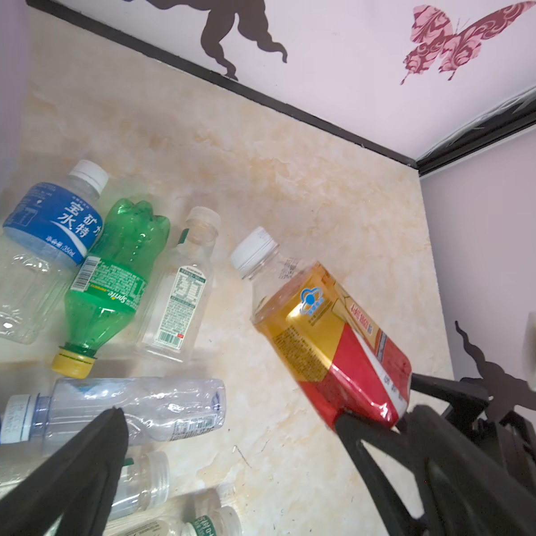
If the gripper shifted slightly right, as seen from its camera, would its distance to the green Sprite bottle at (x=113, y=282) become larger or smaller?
larger
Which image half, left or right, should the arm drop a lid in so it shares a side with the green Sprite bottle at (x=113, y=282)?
left
